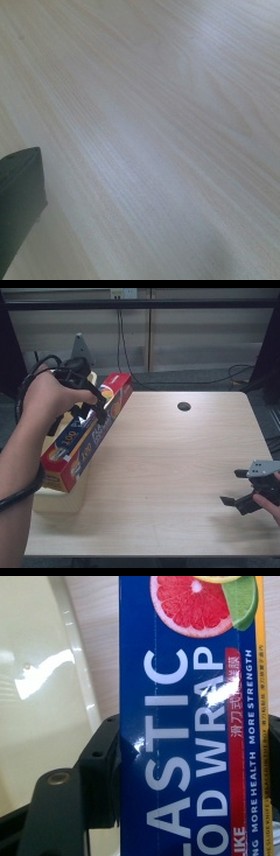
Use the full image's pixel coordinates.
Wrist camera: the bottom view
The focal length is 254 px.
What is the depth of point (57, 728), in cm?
34.2
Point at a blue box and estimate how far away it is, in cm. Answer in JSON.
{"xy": [190, 734], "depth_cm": 8.4}
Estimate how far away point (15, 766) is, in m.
0.331
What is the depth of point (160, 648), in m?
0.086
